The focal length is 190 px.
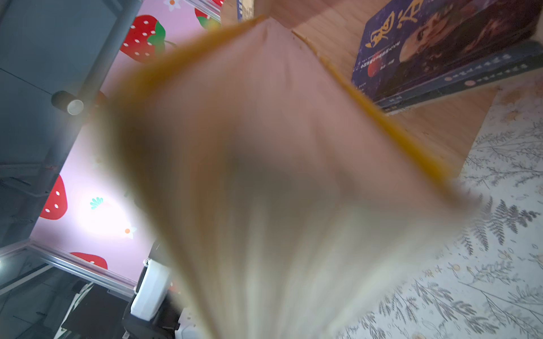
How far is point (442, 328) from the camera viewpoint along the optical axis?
0.275 m

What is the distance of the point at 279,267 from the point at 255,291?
46 millimetres

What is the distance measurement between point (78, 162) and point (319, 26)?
899mm

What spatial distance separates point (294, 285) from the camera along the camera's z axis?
115 mm

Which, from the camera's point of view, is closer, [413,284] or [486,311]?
[486,311]

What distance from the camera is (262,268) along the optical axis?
0.114 meters

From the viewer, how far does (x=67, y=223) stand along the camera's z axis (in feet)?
2.307

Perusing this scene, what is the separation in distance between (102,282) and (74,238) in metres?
0.188

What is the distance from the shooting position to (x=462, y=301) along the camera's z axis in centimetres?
26.7

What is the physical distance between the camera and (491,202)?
28.5cm

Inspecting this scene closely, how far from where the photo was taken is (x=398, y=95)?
20.2 cm

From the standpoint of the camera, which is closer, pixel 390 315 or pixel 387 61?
pixel 387 61

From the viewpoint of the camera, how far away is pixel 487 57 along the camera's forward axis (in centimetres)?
12.9

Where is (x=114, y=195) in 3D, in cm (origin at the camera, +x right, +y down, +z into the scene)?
(-58.3, 10.8, 71.9)

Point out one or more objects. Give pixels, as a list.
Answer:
- yellow cartoon-cover paperback (265,175)

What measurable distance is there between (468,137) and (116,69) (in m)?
1.043

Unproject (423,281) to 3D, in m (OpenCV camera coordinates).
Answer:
(0.263, 0.185, 0.322)

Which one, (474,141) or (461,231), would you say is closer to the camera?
(461,231)
